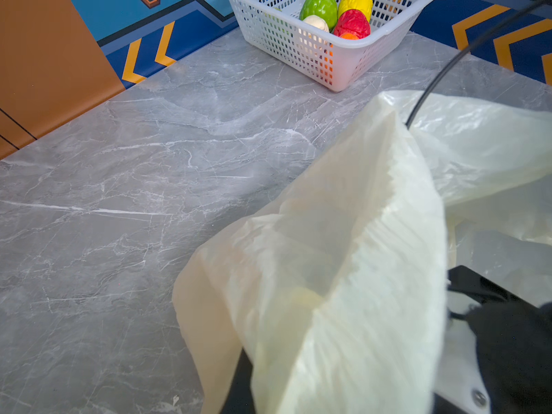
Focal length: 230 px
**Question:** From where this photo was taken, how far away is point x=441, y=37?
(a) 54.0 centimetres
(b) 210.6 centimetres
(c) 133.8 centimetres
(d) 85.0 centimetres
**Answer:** a

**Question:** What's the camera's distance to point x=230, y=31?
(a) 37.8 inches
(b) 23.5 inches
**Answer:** b

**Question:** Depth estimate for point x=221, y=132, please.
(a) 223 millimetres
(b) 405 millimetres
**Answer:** b

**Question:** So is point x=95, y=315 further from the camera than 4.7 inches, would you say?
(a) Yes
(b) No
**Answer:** a

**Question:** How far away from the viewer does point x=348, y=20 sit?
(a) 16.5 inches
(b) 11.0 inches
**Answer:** a

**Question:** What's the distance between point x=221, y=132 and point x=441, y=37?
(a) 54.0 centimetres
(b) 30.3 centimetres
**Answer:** a

